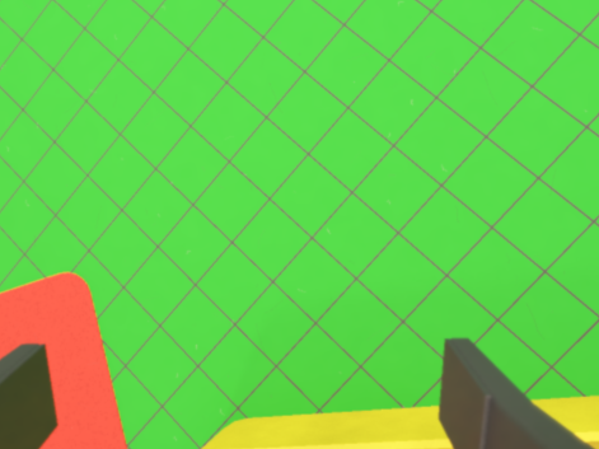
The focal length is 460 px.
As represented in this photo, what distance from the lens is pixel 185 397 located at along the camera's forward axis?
0.815 ft

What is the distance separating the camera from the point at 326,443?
0.19m

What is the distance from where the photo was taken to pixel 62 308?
269 millimetres

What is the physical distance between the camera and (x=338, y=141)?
24.1 cm

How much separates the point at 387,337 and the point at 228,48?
0.18 meters

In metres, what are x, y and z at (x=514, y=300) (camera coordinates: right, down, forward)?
(0.103, 0.037, 0.214)

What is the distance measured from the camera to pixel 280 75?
0.25 metres

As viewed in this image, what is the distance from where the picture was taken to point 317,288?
23.7cm

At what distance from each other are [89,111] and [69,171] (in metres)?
0.04

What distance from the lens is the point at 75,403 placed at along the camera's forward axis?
0.861 ft

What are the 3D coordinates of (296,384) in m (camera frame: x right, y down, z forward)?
(-0.001, 0.084, 0.235)

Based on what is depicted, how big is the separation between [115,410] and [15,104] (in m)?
0.20

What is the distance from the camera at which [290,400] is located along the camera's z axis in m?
0.23

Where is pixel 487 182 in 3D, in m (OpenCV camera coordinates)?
(0.092, -0.020, 0.222)

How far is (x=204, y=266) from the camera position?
0.828 ft
